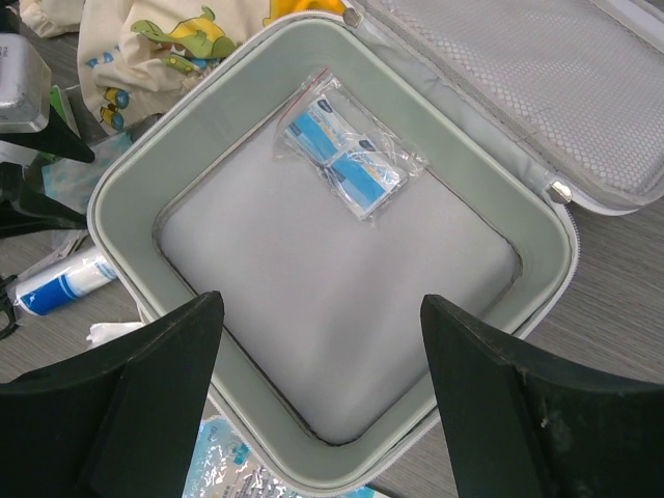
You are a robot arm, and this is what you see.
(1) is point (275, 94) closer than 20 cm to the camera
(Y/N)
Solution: N
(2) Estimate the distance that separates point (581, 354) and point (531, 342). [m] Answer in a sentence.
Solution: A string stretched from point (581, 354) to point (531, 342) would measure 0.035 m.
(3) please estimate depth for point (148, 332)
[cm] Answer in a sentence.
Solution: Measured from the camera, point (148, 332) is 10.3 cm away.
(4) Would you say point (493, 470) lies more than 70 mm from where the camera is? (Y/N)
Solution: Y
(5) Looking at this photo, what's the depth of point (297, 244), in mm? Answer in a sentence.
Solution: Point (297, 244) has a depth from the camera of 325 mm.
